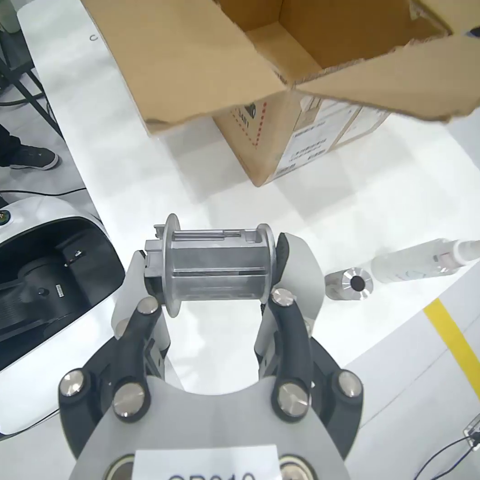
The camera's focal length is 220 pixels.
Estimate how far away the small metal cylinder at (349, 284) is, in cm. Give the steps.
Physical size ~ 3.9 cm
Endpoints: (349, 268), (349, 300)
Apparent size = 300 - 268 = 32 px
Distance = focal length * physical size / apparent size = 220 * 3.9 / 32 = 26.8 cm
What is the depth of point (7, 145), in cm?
85.8
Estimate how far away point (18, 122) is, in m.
1.102
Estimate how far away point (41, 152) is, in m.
0.975
